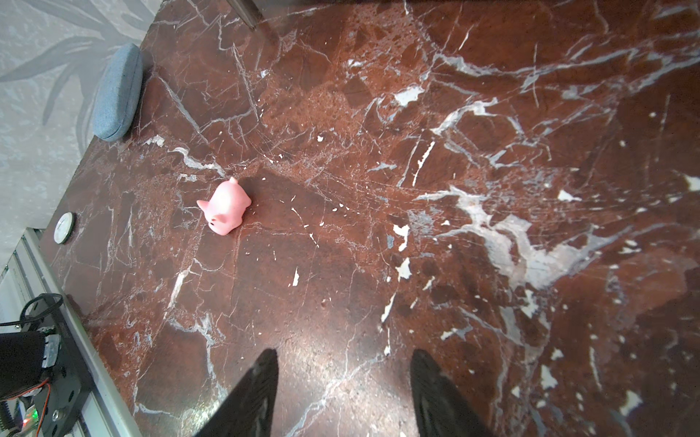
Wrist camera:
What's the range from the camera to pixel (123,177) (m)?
0.357 m
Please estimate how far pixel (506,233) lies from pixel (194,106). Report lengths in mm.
368 mm
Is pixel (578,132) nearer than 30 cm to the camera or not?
Yep
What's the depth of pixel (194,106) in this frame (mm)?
322 mm
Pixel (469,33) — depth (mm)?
182 mm
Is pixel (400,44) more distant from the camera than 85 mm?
Yep
